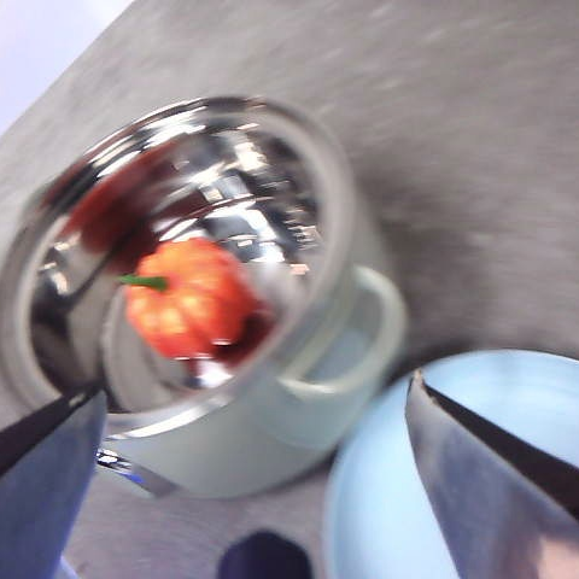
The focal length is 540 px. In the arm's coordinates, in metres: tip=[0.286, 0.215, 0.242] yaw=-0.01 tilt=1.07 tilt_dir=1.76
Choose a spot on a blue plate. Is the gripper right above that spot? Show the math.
Blue plate: at (392, 495)
Going straight down, the gripper lands at: (393, 572)
Error right in the image ≈ 0.007 m
Error up in the image ≈ 0.040 m
Image right, in the arm's axes = (cos(yaw), sin(yaw)) = (cos(-0.01), sin(-0.01)) = (1.000, -0.010)
Image up, in the arm's axes = (-sin(yaw), cos(yaw)) = (0.010, 1.000)
Move = error right * image right + error up * image up = 0.007 * (1.000, -0.010) + 0.040 * (0.010, 1.000) = (0.007, 0.040) m
Target = tip + move = (0.286, 0.215) + (0.007, 0.040) = (0.293, 0.255) m
Distance to move = sqrt(0.007^2 + 0.040^2) = 0.041 m
Lined up (within 0.02 m)? 0.041 >= 0.02, so no
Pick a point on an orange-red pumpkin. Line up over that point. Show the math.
Orange-red pumpkin: at (187, 298)
Going straight down, the gripper lands at: (393, 572)
Error right in the image ≈ -0.089 m
Error up in the image ≈ 0.138 m
Image right, in the arm's axes = (cos(yaw), sin(yaw)) = (cos(-0.01), sin(-0.01)) = (1.000, -0.010)
Image up, in the arm's axes = (-sin(yaw), cos(yaw)) = (0.010, 1.000)
Move = error right * image right + error up * image up = -0.089 * (1.000, -0.010) + 0.138 * (0.010, 1.000) = (-0.088, 0.139) m
Target = tip + move = (0.286, 0.215) + (-0.088, 0.139) = (0.198, 0.354) m
Distance to move = sqrt((-0.088)^2 + 0.139^2) = 0.165 m
Lined up to begin with (within 0.02 m)? 0.165 >= 0.02, so no
